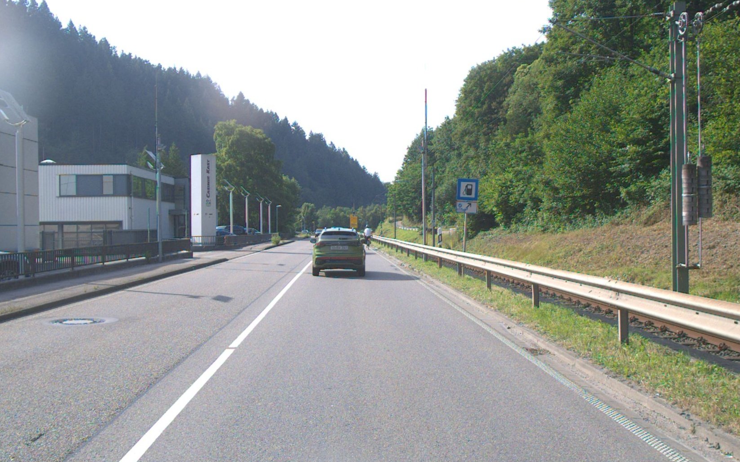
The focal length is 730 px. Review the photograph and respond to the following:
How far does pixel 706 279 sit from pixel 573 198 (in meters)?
22.9

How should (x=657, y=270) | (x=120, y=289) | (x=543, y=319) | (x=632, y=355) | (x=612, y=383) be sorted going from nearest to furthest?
(x=612, y=383) < (x=632, y=355) < (x=543, y=319) < (x=120, y=289) < (x=657, y=270)

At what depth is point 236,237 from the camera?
169 ft

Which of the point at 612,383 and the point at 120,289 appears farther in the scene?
the point at 120,289

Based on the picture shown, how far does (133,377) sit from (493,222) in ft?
210

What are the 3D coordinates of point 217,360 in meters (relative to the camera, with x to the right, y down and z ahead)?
(-1.76, 1.42, 8.35)

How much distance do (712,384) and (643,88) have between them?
30297 mm

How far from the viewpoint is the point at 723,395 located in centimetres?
622

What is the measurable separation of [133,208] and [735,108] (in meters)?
41.7

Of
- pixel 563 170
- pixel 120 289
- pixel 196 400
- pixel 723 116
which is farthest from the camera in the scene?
pixel 563 170

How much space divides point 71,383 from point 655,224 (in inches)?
1165

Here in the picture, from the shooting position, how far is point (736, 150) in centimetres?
2830

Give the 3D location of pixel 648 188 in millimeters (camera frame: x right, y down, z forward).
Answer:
(13102, -1897, 34411)

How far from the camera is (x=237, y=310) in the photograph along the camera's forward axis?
13320mm

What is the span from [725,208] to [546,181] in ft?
58.7

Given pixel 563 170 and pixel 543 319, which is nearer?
pixel 543 319

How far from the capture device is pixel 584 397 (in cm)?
679

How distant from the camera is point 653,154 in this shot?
113ft

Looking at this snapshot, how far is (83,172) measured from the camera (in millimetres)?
53715

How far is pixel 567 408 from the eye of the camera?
6.43 m

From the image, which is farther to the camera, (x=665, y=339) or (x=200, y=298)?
(x=200, y=298)

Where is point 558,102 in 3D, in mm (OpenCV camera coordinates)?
(14017, -9095, 54161)

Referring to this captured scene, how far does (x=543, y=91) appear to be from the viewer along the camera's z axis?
5512 cm
